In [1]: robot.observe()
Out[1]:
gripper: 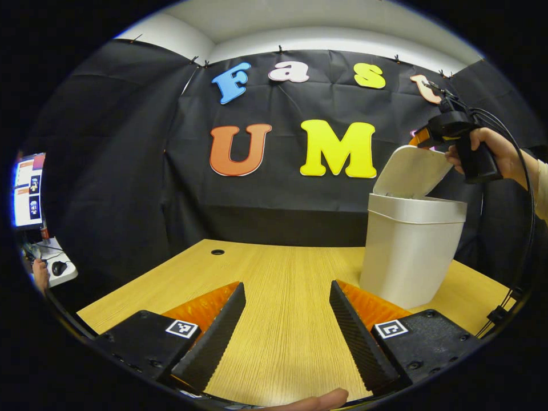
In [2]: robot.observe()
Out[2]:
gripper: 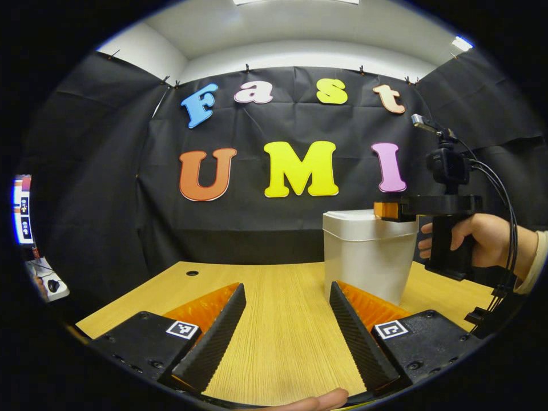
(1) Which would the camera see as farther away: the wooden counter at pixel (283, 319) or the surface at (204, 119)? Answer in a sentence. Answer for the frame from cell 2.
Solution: I'd go with the surface at (204, 119).
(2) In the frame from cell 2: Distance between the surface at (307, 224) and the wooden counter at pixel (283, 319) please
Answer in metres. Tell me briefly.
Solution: ~0.481 m
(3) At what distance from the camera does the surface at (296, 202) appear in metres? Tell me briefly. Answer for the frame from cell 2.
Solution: Approximately 0.780 m.
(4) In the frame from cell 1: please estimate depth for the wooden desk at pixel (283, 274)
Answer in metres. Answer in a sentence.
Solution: The depth is 0.483 m.
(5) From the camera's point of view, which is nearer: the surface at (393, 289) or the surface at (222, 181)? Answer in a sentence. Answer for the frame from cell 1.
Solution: The closer one is the surface at (393, 289).
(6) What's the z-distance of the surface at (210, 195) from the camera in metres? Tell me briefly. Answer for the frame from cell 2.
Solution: About 0.784 m.
